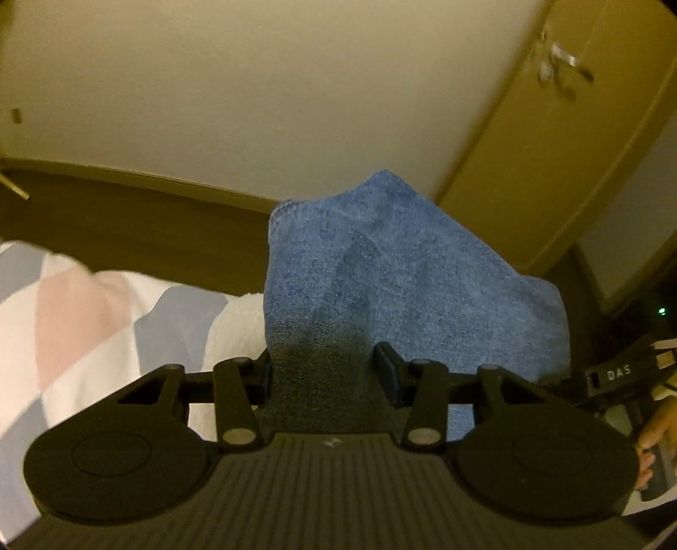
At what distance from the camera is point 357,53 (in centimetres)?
80.8

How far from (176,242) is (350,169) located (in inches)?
28.45

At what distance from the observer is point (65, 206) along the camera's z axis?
1.014 meters

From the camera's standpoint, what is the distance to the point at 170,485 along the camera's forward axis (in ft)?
0.146

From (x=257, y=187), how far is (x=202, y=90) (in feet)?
1.516

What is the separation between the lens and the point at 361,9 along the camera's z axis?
68.8 centimetres

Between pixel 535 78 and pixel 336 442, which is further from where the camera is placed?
pixel 535 78

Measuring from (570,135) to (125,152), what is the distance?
1.632m

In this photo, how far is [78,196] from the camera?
1064 millimetres

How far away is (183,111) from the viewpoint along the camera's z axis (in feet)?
3.093

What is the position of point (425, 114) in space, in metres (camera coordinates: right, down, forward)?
(0.319, -0.539, 0.967)

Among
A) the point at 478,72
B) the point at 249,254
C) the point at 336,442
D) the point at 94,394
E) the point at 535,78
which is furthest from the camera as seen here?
the point at 249,254

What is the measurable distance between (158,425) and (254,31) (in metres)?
1.039

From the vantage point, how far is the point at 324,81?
0.886m

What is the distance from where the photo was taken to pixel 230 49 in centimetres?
77.9

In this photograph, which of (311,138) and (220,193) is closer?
(311,138)

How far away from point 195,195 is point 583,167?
4.956ft

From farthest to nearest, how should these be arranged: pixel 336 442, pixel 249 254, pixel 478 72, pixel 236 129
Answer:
pixel 249 254
pixel 236 129
pixel 478 72
pixel 336 442

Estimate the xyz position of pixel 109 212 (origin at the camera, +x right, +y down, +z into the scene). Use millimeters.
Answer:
(-942, -246, 1078)

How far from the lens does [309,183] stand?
1221 mm

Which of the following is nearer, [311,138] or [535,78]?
[535,78]

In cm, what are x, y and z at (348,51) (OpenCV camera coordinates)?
(4.7, -67.2, 80.2)

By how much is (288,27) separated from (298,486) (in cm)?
103.6
